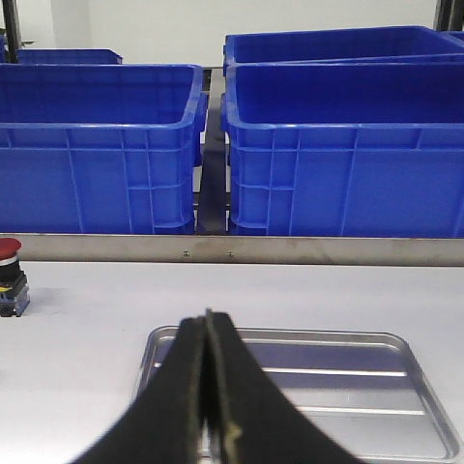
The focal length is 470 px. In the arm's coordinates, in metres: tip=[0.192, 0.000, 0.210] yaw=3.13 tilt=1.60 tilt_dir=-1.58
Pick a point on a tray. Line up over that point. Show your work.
Tray: pixel (358, 384)
Going straight down, the gripper lands: below the image
Gap right in the image ≈ 0.126 m
Gap up in the image ≈ 0.231 m
Image right, in the arm's axes = (cos(yaw), sin(yaw)) = (cos(3.13), sin(3.13)) = (-1.000, 0.012)
Image up, in the arm's axes = (-sin(yaw), cos(yaw)) = (-0.012, -1.000)
Move = gap right · image right + gap up · image up = 0.126 · (-1.000, 0.012) + 0.231 · (-0.012, -1.000) = (-0.129, -0.229) m
Target = tip + move = (0.192, 0.000) + (-0.129, -0.229) = (0.063, -0.229) m
Distance to move = √((-0.129)² + (-0.229)²) = 0.263 m
Lined up before moving (within 0.02 m)? 0.263 ≥ 0.02, so no
